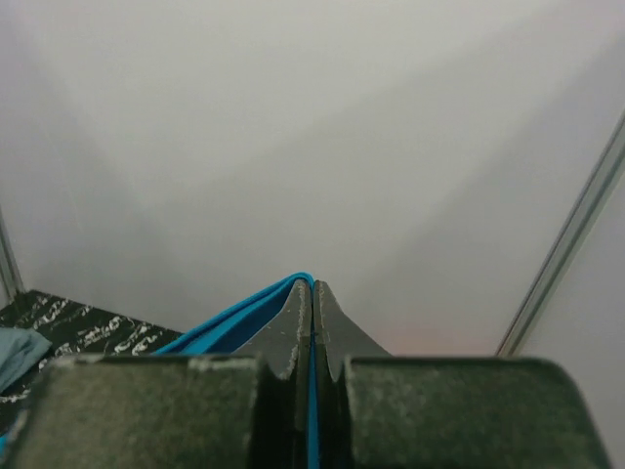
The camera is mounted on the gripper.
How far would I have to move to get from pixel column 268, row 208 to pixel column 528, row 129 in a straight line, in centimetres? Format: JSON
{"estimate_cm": 46.9}

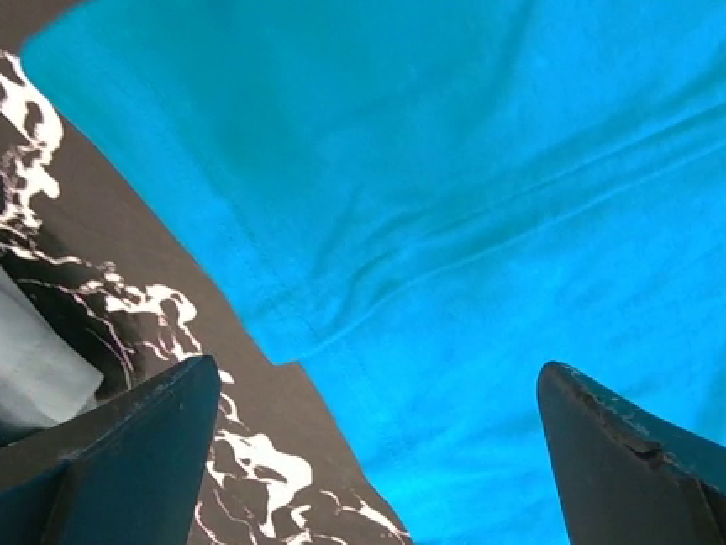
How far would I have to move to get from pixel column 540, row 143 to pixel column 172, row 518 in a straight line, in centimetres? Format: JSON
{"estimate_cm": 13.0}

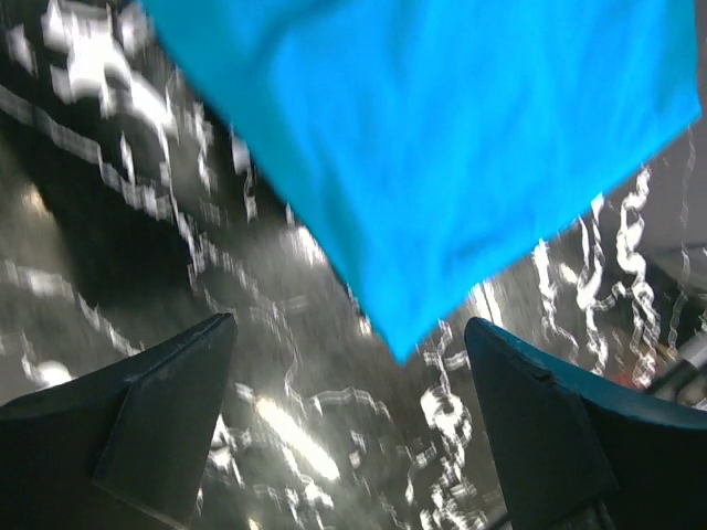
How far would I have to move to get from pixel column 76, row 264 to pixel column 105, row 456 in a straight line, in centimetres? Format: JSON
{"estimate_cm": 9.3}

